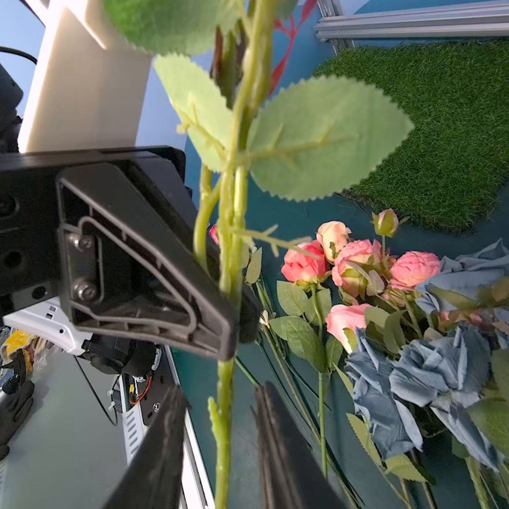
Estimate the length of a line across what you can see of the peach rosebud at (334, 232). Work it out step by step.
Actual span ≈ 4.7 cm
Edge pixels: (323, 249), (341, 222)
Span in the image = √((341 - 323)² + (249 - 222)²) = 32 px
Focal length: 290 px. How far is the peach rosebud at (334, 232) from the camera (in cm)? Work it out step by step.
Distance from the camera = focal length · actual span / span in the image = 290 · 4.7 / 32 = 42.6 cm
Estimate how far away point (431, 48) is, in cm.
56.7
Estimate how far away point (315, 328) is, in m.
0.409
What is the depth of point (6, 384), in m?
0.749
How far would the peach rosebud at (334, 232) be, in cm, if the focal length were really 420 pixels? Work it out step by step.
Distance from the camera = focal length · actual span / span in the image = 420 · 4.7 / 32 = 61.7 cm
